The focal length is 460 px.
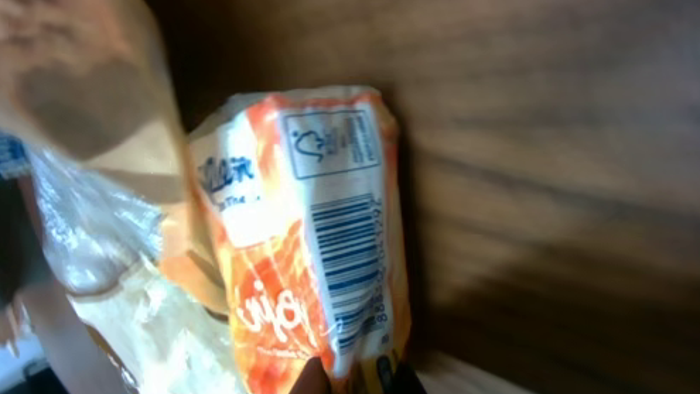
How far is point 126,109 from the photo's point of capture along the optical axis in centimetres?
10.2

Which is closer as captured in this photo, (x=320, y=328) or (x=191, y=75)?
(x=320, y=328)

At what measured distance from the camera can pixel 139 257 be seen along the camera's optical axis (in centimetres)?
16.2

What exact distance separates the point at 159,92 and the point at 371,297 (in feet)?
0.219

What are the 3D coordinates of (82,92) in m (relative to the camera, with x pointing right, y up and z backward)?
(-0.056, 0.022, -0.099)

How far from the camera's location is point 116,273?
16.9 centimetres

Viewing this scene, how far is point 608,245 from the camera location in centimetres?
6.9

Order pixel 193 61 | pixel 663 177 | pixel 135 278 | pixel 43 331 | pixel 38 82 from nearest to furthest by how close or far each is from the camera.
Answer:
pixel 663 177 < pixel 38 82 < pixel 193 61 < pixel 135 278 < pixel 43 331

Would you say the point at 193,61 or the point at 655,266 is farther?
the point at 193,61

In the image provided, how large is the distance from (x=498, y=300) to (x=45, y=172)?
16.1 cm

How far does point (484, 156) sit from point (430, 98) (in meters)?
0.015

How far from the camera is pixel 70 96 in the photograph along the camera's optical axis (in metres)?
0.098

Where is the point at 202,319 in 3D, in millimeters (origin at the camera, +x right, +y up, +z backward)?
(-46, -39, -145)

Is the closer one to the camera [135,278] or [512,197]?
[512,197]

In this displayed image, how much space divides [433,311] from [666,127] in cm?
5.8

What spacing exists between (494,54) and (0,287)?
482 mm

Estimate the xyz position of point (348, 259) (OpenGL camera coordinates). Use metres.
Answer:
(0.000, -0.011, -0.079)

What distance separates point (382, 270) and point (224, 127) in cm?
4.1

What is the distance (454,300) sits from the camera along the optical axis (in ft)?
0.308

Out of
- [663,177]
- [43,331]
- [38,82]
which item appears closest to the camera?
[663,177]

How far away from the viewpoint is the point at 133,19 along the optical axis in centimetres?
10.5

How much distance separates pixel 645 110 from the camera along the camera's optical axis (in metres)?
0.060

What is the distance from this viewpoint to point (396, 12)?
0.275 feet
